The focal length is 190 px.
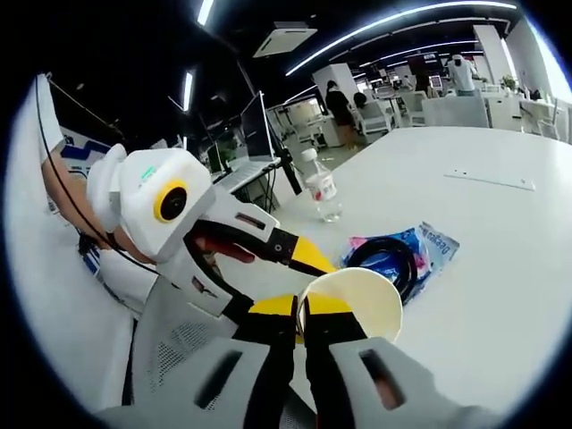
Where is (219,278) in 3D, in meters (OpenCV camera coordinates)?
(-0.056, 0.051, 0.125)

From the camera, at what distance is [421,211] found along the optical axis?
0.33m

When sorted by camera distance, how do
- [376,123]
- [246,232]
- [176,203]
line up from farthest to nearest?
[376,123]
[246,232]
[176,203]

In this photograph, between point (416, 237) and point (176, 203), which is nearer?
point (176, 203)

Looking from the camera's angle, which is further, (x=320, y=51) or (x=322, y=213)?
(x=320, y=51)

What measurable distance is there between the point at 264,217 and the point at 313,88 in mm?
5904

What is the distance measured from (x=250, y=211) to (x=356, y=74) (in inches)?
232.33

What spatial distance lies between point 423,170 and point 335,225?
32.9 centimetres

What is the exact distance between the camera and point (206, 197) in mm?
129

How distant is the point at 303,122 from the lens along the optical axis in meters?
4.95

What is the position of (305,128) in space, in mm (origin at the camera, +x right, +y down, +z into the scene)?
(266, -2084, 4536)

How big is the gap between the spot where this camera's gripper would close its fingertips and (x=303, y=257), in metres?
0.03

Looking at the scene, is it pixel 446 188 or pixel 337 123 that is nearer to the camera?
pixel 446 188

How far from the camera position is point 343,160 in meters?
3.21

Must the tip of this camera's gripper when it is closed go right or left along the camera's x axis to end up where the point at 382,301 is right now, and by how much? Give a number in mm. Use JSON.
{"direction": "right", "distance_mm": 46}

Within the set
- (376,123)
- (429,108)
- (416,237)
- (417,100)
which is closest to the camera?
(416,237)

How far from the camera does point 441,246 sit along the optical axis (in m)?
0.22

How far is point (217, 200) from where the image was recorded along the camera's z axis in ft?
0.49

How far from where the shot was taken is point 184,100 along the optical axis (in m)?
2.79

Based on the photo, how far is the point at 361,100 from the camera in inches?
90.88

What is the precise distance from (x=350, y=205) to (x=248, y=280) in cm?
31.1

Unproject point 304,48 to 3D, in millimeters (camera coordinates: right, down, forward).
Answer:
(213, -3640, 3115)

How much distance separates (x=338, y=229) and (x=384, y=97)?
351.0 centimetres

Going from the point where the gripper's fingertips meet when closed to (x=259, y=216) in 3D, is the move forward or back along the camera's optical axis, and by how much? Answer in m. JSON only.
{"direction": "forward", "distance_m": 0.025}

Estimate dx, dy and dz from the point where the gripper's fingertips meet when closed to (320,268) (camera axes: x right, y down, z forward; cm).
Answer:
(0.9, -0.8, 1.8)

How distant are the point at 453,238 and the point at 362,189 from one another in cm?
31.1

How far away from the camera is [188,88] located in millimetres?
2522
